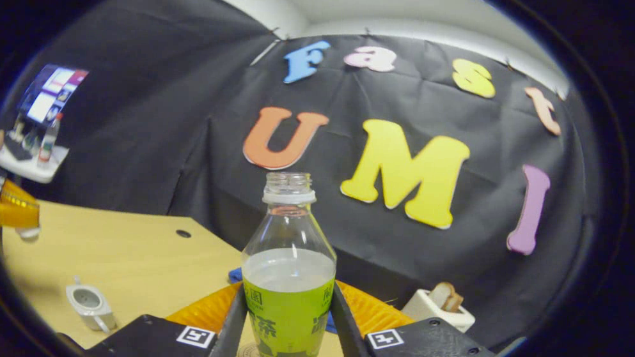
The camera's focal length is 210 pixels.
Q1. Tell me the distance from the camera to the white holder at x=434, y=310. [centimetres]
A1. It's about 26.5 centimeters away.

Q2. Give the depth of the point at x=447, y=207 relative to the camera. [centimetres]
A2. Depth: 44.7 centimeters.

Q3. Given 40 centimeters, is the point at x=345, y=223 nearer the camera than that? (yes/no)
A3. No.

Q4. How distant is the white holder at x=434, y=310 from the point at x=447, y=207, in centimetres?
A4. Roughly 29.1 centimeters in a straight line.

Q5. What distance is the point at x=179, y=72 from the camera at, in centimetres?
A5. Roughly 74.1 centimeters from the viewpoint.

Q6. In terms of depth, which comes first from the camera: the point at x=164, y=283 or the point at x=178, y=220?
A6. The point at x=164, y=283.

